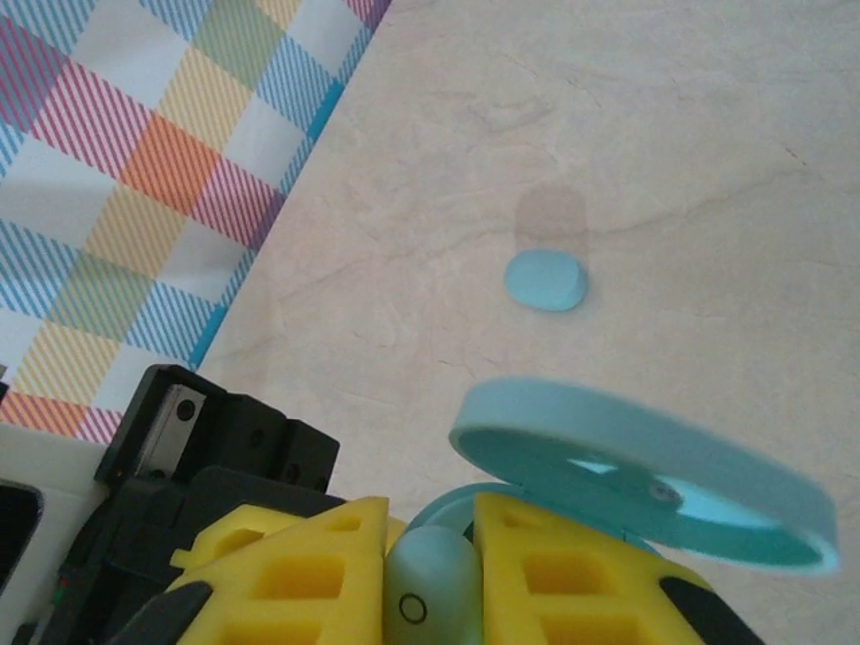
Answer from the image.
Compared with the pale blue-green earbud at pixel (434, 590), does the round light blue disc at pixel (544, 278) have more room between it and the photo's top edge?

No.

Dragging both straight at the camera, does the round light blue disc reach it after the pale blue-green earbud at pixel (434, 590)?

Yes.

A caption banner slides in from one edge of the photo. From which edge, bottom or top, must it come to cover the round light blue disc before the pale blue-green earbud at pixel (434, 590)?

Top.

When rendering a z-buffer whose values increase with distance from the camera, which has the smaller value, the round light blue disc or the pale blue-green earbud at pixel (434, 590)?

The pale blue-green earbud.

